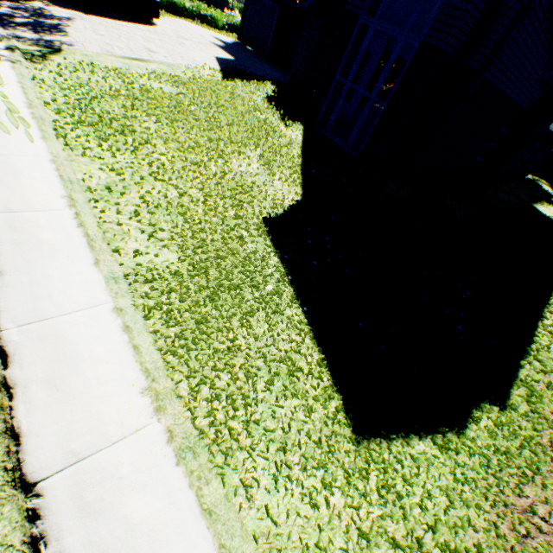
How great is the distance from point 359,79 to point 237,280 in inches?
496

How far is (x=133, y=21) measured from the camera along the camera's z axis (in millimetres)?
15469

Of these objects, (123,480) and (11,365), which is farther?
(11,365)

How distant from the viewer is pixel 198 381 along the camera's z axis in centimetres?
362

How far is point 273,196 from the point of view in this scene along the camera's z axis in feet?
24.6

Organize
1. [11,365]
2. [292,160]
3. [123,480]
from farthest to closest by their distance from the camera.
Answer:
[292,160] → [11,365] → [123,480]

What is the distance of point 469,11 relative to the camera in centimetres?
717

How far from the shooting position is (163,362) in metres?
3.66

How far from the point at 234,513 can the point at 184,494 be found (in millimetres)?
560

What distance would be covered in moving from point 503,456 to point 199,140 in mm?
9874

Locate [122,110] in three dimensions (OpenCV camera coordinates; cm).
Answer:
(-472, -509, 847)

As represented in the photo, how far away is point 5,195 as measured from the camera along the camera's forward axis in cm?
458

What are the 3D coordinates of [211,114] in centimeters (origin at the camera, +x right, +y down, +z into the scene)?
(-232, -576, 983)

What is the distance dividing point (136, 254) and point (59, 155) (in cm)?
320

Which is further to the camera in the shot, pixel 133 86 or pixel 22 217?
pixel 133 86

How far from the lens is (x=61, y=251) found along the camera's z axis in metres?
4.21

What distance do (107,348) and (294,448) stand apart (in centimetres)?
267

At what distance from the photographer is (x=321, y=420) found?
3.86 m

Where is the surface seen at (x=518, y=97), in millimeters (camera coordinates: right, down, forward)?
(10154, -7538, 11625)

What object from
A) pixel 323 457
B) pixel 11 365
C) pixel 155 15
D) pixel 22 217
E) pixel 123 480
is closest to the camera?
pixel 123 480

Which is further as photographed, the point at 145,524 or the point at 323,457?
the point at 323,457

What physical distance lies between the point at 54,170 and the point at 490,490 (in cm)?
898

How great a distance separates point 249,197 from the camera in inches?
280
